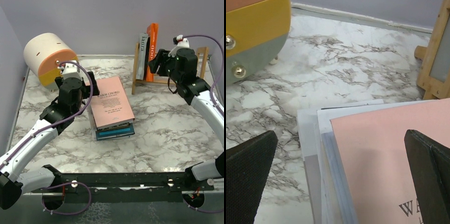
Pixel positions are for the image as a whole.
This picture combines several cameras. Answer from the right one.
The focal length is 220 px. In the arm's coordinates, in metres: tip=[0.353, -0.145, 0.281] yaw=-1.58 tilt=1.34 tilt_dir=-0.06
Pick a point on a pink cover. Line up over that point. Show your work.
Pink cover: pixel (386, 147)
Where the gripper would land: (327, 156)
Offset right in the image ≈ 0.049 m
Offset up in the image ≈ 0.003 m
Image right, in the arm's axes = (cos(yaw), sin(yaw)) = (cos(-1.58), sin(-1.58)) = (-0.009, -1.000)
Image up, in the arm's axes = (-sin(yaw), cos(yaw)) = (1.000, -0.009)
Move = offset right × image right + offset up × image up = 0.049 × (-0.009, -1.000) + 0.003 × (1.000, -0.009) = (0.003, -0.049) m
New position = tip + move = (0.353, -0.145) + (0.003, -0.049) = (0.356, -0.194) m
Distance to move = √(0.003² + (-0.049)²) = 0.049 m
Lined up before the move (within 0.02 m)? 0.049 ≥ 0.02, so no
